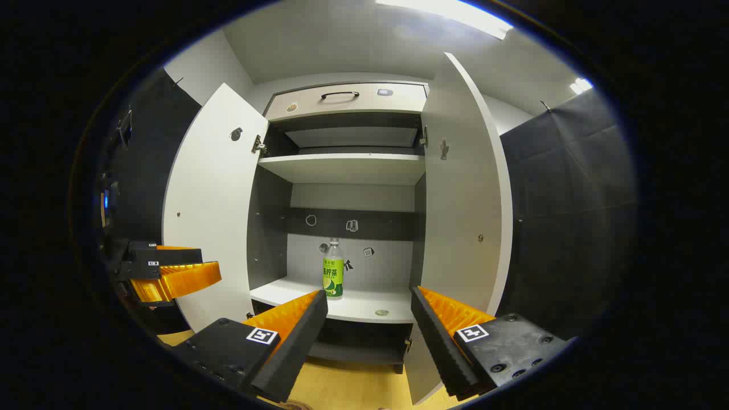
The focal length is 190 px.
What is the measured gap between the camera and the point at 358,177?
0.58 m

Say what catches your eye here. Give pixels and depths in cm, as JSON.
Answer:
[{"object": "small round coaster", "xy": [381, 312], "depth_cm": 39.9}, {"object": "bottle", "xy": [333, 273], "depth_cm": 46.8}]

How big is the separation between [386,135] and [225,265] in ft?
2.17

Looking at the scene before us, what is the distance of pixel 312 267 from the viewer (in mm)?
629

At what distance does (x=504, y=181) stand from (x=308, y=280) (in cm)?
68.9

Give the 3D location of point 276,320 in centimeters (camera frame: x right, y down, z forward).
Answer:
(-5.7, 8.0, 8.5)

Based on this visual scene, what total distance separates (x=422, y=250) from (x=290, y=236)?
47.8cm

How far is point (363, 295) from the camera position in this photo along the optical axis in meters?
0.52

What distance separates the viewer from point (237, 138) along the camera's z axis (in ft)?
1.10

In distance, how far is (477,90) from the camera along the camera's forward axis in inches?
5.92

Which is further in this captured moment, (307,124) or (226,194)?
(307,124)

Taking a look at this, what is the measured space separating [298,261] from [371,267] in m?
0.28

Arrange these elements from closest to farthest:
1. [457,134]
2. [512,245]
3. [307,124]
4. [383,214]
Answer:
[457,134], [307,124], [383,214], [512,245]

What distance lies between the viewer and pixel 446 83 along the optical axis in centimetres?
22.0

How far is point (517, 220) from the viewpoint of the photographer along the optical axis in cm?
76.7

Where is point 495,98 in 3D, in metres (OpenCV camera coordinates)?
(1.526, -1.494, 1.327)

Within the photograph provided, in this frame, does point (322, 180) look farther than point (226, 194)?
Yes

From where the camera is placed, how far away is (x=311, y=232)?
0.64m
